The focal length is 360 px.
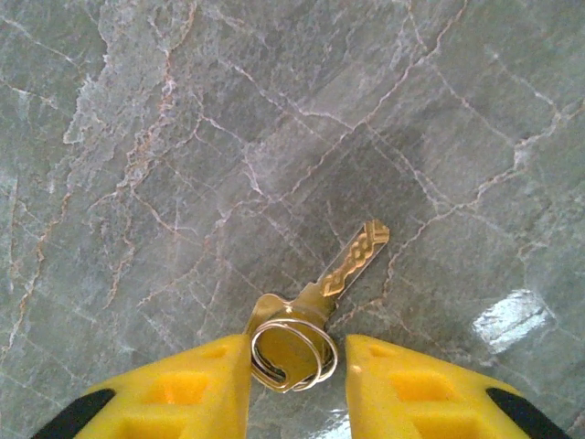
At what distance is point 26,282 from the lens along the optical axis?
110 millimetres

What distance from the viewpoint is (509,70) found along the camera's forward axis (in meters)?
0.08

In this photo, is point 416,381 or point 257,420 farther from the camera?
point 257,420

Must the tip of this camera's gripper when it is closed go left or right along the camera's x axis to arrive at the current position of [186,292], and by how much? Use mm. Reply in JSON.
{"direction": "left", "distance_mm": 31}

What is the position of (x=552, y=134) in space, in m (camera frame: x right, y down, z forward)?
(0.057, -0.018, 0.079)

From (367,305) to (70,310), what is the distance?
0.291 ft

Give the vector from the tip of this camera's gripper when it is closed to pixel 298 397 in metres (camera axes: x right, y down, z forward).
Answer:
(0.000, 0.014, 0.004)

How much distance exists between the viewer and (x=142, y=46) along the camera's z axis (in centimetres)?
9.4

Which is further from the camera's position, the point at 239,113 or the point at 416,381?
the point at 239,113

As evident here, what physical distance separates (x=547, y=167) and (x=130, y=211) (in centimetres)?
10.6

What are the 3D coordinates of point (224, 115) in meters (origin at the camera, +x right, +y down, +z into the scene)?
(-0.019, -0.026, 0.092)

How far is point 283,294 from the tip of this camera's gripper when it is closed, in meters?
0.01

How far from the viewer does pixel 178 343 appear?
0.335 feet

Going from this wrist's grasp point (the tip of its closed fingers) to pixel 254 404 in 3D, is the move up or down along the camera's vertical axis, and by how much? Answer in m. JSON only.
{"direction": "down", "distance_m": 0.018}

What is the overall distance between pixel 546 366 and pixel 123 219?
115mm

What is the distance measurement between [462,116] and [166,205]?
7.8cm

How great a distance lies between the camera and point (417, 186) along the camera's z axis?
86 mm

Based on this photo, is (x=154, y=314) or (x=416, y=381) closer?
(x=416, y=381)

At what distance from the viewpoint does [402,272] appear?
0.290 feet

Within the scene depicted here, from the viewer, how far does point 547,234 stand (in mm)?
82

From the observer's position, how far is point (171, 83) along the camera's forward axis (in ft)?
0.31

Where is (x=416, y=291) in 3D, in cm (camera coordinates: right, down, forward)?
(3.0, 1.9, 8.8)

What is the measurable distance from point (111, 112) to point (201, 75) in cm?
2.8

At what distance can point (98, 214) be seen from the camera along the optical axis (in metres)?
0.10

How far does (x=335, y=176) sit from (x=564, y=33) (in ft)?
0.19
